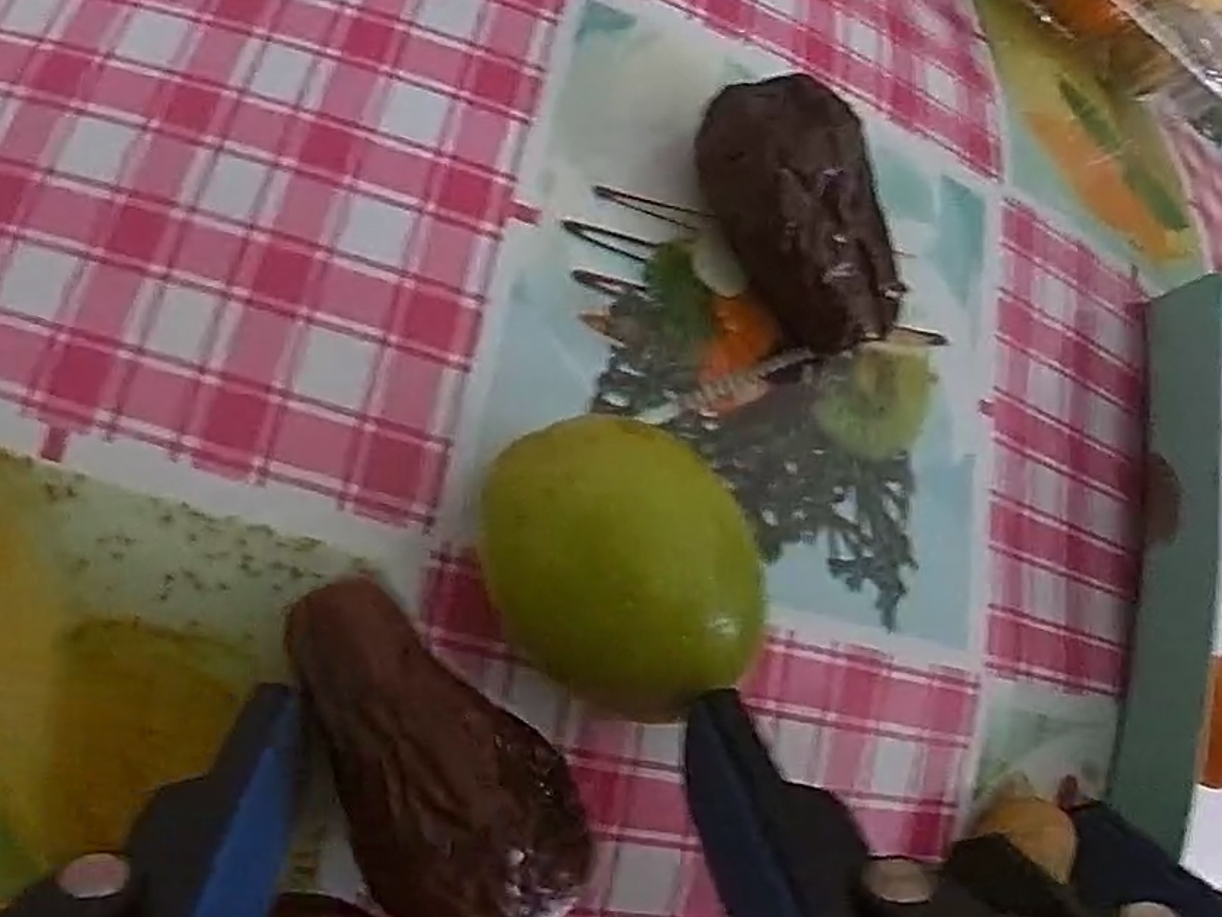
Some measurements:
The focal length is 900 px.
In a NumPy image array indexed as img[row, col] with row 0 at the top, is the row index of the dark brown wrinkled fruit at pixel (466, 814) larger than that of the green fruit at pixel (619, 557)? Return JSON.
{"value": "yes"}
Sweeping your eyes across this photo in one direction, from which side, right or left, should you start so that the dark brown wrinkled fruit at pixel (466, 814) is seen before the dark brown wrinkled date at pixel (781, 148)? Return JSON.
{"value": "left"}
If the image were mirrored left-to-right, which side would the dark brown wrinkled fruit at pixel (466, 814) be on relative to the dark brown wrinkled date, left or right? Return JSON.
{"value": "right"}
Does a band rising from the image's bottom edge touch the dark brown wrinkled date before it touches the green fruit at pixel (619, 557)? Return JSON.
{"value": "no"}
